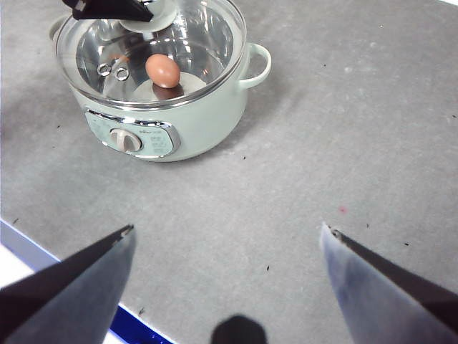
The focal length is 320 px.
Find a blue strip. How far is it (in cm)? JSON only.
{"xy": [43, 251], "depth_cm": 42.0}
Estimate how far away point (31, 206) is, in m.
0.45
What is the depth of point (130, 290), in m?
0.40
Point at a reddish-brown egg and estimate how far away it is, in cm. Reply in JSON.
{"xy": [163, 70], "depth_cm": 44.7}
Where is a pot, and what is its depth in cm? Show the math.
Position in the image: (208, 107)
Endpoints: (67, 81), (262, 81)
Size in pixels = 262 - 67 = 195 px
Physical size: about 23.3 cm
Distance from the camera = focal length * physical size / size in pixels = 320 * 23.3 / 195 = 38.2 cm
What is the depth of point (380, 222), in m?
0.44
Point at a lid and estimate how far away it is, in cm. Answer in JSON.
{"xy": [208, 43], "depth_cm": 48.1}
